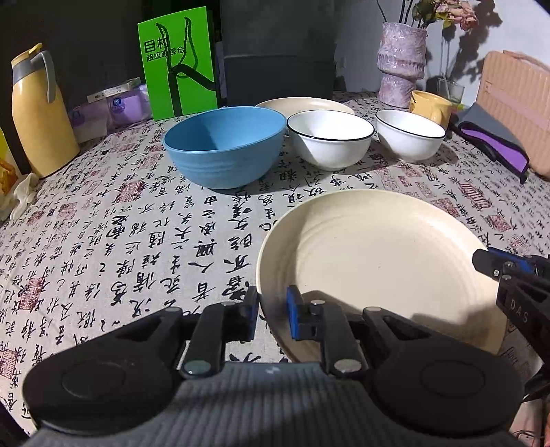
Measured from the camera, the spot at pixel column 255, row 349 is 17 cm away.
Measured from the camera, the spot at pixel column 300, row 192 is 30 cm away.
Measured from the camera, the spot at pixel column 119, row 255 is 24 cm away.
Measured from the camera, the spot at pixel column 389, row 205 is 23 cm away.
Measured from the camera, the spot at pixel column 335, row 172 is 33 cm away.
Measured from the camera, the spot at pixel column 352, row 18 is 130 cm away.
